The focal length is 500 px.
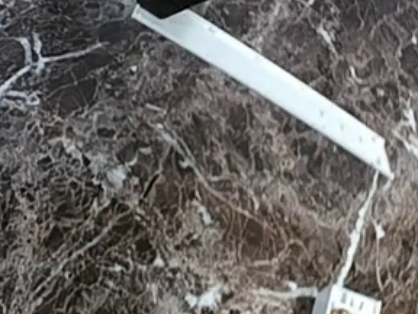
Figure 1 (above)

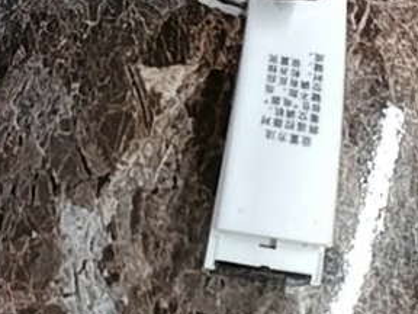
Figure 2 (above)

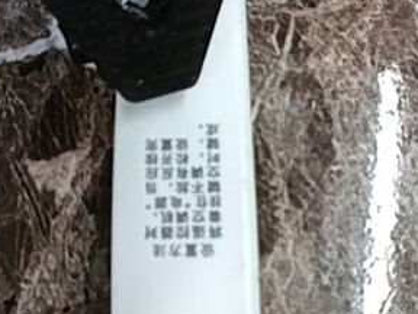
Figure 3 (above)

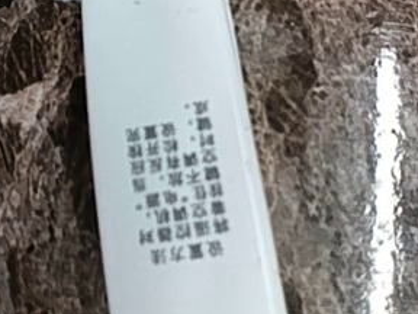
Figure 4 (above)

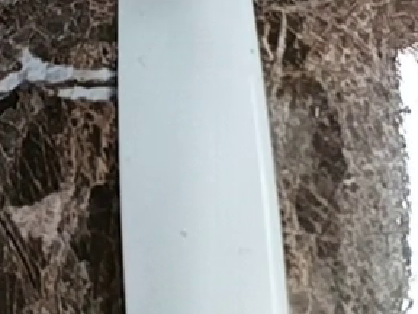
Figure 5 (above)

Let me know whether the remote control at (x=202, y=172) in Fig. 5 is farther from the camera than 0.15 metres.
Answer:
no
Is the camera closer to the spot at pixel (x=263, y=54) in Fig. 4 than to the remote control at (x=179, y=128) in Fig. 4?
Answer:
no
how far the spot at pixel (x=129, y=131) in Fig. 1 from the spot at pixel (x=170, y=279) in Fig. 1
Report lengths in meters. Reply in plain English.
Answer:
It's about 0.089 metres.
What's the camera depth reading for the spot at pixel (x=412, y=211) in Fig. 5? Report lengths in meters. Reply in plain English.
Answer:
0.106 metres or so.
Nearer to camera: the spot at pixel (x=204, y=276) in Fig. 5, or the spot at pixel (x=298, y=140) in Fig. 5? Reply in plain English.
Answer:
The spot at pixel (x=204, y=276) in Fig. 5 is the nearer one.
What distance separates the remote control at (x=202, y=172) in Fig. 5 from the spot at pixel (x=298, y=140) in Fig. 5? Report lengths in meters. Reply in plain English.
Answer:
My estimate is 0.034 metres.
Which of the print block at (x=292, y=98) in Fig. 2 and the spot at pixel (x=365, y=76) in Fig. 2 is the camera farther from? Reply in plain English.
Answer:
The spot at pixel (x=365, y=76) in Fig. 2, I'd say.
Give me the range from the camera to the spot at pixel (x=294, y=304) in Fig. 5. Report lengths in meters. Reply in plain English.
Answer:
0.105 metres, roughly.
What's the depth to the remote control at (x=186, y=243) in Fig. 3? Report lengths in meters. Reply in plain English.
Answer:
Close to 0.096 metres.
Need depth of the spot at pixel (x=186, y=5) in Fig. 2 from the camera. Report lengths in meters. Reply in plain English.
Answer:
I'd say 0.164 metres.
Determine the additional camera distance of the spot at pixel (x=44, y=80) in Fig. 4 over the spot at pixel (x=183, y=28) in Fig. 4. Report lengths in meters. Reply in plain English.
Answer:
That's about 0.027 metres.
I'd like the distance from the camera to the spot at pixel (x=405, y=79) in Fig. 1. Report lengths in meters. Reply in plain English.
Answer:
0.370 metres.
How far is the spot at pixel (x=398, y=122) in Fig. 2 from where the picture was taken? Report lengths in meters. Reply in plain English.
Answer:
About 0.157 metres.
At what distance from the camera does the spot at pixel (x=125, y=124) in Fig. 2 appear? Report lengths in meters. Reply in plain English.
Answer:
It's 0.151 metres away.
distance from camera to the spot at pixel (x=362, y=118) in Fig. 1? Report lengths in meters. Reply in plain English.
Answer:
Somewhere near 0.332 metres.
